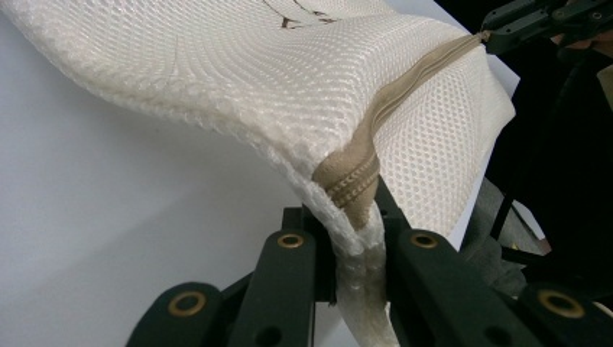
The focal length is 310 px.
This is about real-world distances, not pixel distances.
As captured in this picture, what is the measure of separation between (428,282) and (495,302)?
0.010m

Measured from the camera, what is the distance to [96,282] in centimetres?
9.8

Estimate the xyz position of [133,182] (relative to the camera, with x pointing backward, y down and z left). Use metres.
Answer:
(-0.120, 0.004, 0.067)

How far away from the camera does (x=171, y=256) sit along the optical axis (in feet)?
0.370

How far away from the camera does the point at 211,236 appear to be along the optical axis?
0.124 metres

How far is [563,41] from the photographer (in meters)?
0.237

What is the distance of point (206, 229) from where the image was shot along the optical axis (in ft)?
0.408

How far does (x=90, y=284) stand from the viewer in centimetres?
9.8

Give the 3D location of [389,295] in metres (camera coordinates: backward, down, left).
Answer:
(-0.075, 0.029, -0.020)

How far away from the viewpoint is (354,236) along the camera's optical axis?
73 mm

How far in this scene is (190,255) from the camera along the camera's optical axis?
116 mm

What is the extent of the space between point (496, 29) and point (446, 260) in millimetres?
256

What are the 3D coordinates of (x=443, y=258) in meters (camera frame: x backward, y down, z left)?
(-0.061, 0.016, -0.027)

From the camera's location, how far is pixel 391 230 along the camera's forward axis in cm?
7.6
